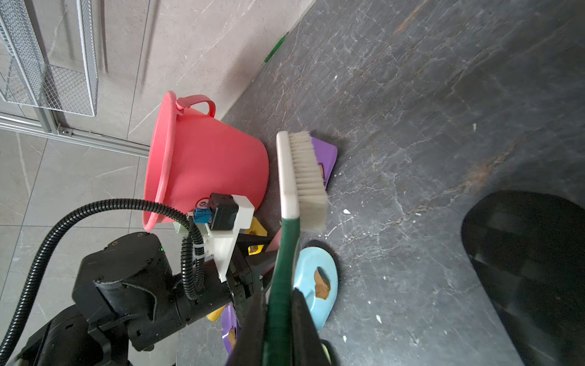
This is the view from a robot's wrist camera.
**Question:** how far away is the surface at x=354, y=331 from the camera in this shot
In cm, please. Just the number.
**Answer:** 22.2

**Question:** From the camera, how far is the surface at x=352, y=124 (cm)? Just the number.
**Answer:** 26.1

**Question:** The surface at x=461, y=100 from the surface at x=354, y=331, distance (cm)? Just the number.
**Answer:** 23.4

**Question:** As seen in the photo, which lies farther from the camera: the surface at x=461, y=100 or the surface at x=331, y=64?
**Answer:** surface at x=331, y=64

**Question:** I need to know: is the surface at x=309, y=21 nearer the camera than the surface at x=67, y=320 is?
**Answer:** no

